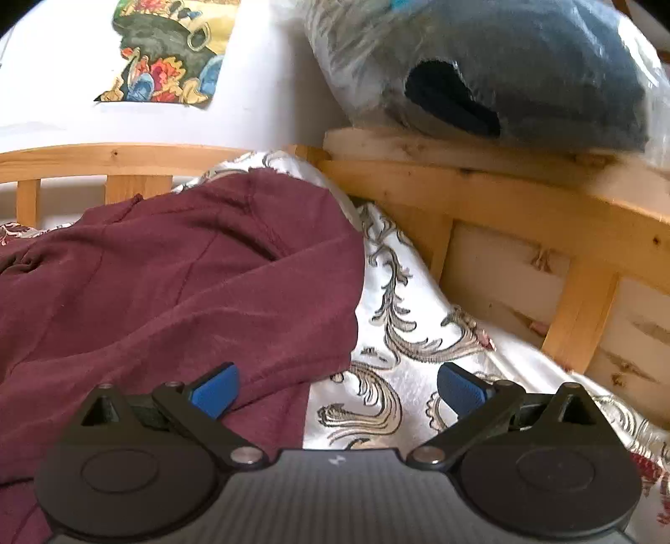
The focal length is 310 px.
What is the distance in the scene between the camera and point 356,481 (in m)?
0.05

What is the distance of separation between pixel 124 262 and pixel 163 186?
0.24 metres

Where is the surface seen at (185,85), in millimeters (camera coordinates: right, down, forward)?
(-282, -377, 424)

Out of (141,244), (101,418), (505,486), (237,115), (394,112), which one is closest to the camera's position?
(505,486)

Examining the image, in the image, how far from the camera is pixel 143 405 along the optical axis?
7.5 centimetres

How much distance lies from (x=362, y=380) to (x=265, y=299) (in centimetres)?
9.1

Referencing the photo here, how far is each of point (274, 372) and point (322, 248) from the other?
0.476 feet

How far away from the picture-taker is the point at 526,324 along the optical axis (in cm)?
25.3

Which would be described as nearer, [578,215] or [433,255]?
[578,215]

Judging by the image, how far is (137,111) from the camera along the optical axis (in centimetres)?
39.8

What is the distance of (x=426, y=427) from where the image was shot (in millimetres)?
150

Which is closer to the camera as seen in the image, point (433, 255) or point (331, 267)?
point (331, 267)

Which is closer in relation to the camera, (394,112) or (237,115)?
(394,112)

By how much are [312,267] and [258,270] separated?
0.149 ft

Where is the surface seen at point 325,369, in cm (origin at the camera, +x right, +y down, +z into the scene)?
(-0.9, 4.8, 18.9)

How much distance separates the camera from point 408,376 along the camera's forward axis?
0.652ft

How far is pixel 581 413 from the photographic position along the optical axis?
0.06 metres

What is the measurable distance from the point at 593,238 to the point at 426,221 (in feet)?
0.59

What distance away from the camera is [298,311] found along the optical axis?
0.22 m

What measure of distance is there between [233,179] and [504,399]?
1.153ft

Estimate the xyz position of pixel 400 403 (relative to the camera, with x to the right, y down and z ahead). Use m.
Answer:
(0.036, 0.066, 0.174)

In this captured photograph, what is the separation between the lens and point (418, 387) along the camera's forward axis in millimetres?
185

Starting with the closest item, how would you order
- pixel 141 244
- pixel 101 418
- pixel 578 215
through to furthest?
1. pixel 101 418
2. pixel 578 215
3. pixel 141 244
